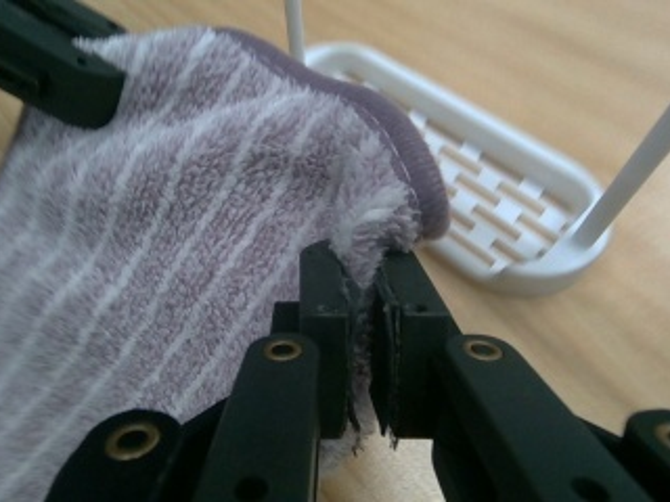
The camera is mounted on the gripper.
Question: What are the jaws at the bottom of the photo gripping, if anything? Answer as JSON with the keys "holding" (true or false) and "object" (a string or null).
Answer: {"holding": true, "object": "striped towel"}

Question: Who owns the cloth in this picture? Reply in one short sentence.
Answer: The photo can't show who owns the cloth.

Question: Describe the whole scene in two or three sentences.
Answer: A fluffy purple-grey towel with pale stripes is pinched between black gripper jaws in the foreground. Behind it, a white slotted base with upright rods stands on a light wood-look surface. Another black gripper-like part reaches in at the upper left.

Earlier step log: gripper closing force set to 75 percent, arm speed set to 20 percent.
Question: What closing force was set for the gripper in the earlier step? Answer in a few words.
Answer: 75 percent

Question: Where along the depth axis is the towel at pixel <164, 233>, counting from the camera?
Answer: 4.8 inches

